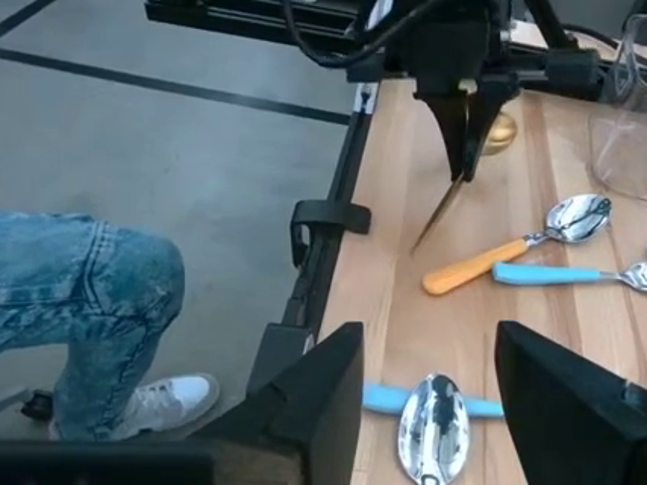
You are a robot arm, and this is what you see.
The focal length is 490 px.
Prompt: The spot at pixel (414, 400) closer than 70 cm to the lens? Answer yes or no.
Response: yes

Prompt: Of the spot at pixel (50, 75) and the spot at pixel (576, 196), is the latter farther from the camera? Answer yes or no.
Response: no

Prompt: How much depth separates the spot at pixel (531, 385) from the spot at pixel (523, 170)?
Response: roughly 36.8 cm

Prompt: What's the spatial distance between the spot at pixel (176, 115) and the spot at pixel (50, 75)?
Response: roughly 53.8 cm

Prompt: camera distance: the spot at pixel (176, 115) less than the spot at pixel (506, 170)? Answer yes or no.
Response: no

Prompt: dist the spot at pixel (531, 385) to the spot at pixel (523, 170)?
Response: roughly 41.0 cm

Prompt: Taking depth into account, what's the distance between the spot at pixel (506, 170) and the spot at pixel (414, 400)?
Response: roughly 26.2 cm

